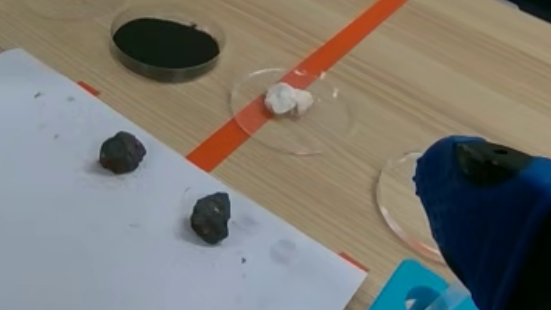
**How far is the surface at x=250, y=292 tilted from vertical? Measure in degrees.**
89°.

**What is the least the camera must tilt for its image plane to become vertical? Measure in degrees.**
45°.

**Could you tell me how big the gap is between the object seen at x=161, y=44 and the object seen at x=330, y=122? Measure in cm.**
2.6 centimetres.

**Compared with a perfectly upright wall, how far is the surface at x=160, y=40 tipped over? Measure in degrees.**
87°.

